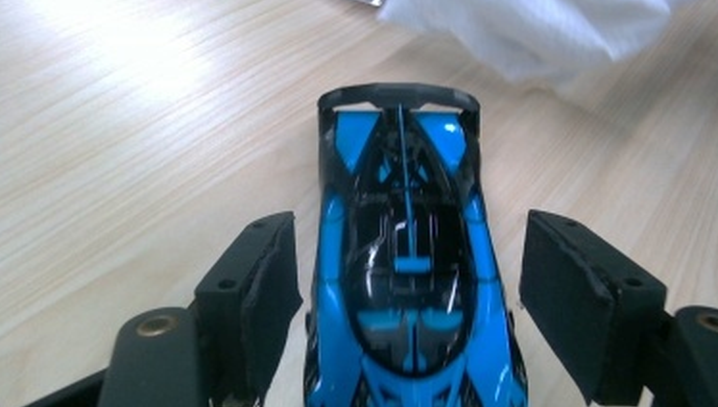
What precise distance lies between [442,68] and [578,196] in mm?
107

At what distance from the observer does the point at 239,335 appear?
6.3 cm

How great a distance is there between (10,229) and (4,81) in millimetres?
101

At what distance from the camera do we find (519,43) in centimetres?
19.5

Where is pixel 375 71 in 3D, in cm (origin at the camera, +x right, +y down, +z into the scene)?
(0.9, -7.5, 24.0)

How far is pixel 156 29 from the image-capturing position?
0.258 metres

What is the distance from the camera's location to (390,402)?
0.121 m

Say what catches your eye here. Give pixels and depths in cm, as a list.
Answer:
- crumpled white wipe (550, 22): 17.9 cm

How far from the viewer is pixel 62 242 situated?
0.173 metres

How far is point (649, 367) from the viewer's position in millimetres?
61

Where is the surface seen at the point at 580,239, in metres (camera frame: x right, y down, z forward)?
(0.042, 0.007, 0.078)

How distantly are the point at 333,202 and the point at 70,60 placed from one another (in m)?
0.192

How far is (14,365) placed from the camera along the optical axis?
145 millimetres

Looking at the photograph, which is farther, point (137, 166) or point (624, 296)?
point (137, 166)

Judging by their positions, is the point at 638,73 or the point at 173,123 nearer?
the point at 173,123

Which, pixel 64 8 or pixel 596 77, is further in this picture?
pixel 64 8

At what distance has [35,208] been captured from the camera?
0.599 feet

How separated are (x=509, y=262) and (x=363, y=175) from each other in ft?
0.235
